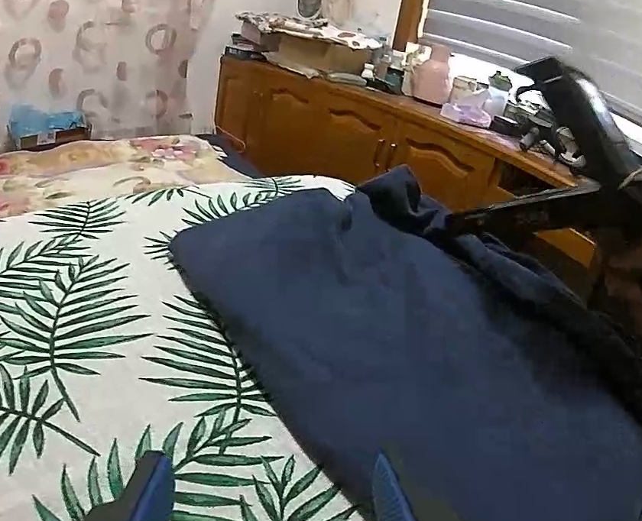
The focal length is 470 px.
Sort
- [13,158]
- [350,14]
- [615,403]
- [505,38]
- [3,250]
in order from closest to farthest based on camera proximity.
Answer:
[615,403], [3,250], [13,158], [505,38], [350,14]

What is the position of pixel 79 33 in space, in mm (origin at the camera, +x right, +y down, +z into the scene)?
(-963, -1004, 1626)

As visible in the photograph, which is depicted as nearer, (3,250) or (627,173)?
(627,173)

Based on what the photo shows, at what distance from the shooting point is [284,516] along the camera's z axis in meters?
0.169

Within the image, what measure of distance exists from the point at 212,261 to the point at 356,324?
0.106 metres

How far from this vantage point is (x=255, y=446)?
198mm

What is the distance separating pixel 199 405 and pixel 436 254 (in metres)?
0.234

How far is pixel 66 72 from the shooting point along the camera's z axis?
1666 mm

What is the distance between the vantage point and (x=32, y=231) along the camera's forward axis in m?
0.321

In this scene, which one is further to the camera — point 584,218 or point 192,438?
point 584,218

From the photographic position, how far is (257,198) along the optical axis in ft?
1.475

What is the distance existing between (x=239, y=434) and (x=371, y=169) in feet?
4.808

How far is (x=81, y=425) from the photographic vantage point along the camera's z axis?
0.184 metres

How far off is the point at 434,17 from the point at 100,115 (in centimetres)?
148.4

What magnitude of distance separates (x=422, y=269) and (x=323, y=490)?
202mm

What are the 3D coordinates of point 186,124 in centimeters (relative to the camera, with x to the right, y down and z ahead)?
(-63.0, -67.6, 214.1)

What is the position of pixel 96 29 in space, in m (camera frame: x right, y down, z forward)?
(-0.902, -1.028, 1.660)

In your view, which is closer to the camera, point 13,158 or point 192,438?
point 192,438

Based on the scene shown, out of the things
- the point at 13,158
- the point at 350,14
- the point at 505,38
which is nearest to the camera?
the point at 13,158

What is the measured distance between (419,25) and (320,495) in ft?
6.720

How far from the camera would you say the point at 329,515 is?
0.571ft

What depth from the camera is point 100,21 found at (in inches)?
65.11

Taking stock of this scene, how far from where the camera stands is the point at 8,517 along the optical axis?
13.3cm
